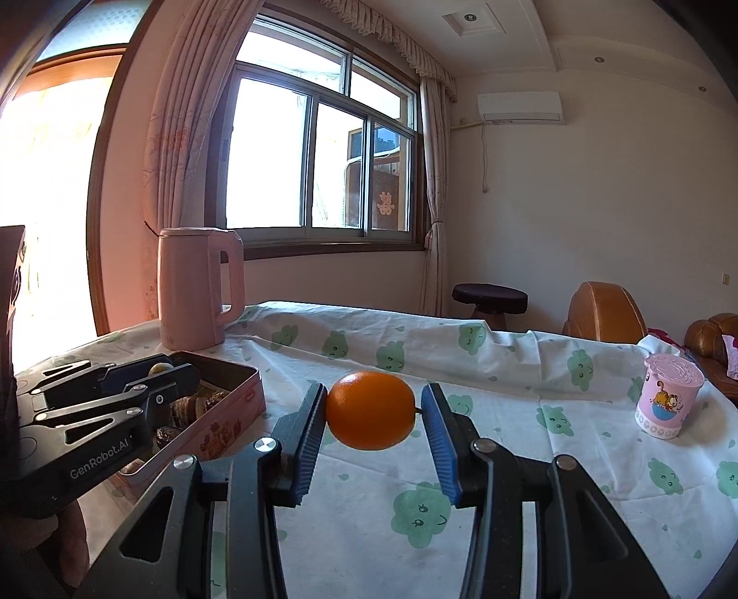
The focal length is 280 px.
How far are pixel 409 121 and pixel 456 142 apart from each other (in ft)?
1.68

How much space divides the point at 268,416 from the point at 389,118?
7.546 ft

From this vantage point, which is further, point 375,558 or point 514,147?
point 514,147

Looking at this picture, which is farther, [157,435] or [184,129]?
[184,129]

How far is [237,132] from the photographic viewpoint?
1083 millimetres

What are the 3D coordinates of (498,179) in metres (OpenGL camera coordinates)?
(1.138, 1.241, -2.147)

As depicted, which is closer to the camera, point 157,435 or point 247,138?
point 157,435

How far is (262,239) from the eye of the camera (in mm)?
1333

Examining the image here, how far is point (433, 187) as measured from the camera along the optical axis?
216.3 cm

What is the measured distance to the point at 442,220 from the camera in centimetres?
230.6

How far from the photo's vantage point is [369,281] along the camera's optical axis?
1.95m

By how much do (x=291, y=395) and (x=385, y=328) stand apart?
18.4 cm

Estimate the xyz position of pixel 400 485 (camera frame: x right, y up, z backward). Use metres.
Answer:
(0.023, -0.139, -0.204)

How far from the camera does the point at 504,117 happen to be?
1868 millimetres

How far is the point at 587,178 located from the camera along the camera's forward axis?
1.63 metres

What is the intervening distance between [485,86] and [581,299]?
87.65 inches

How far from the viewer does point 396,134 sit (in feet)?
6.68
